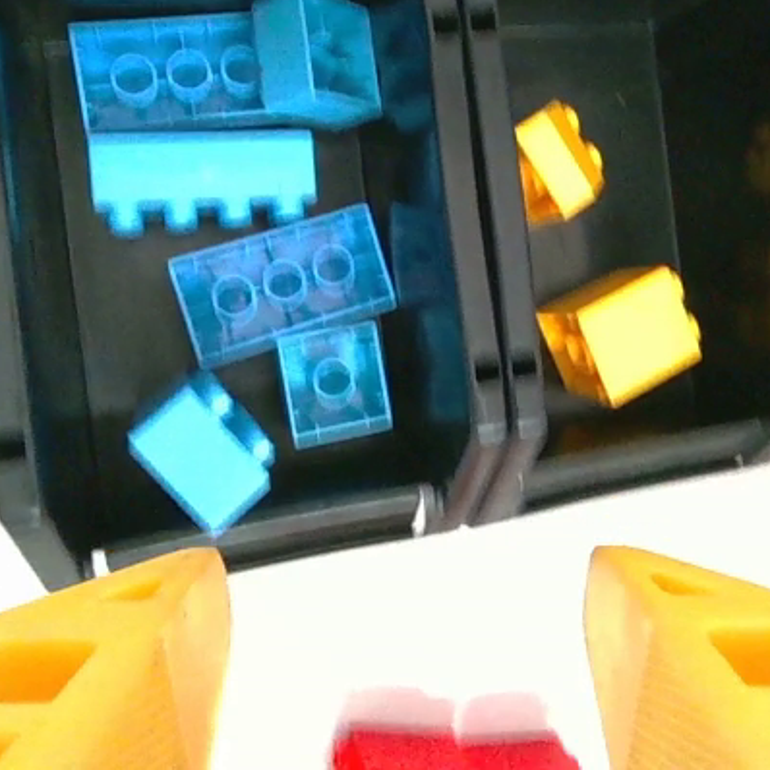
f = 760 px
If the left and right halves of the photo were swapped, would the smaller blue brick @ (202, 445) end up in the left half? no
If you swept your gaze across the photo from one side edge to the other, which edge, left or right, should you start from to reach the smaller blue brick @ (202, 445) as early as possible? left
Is more or less of the yellow lego @ (621, 335) found on the photo's left half than on its right half? less
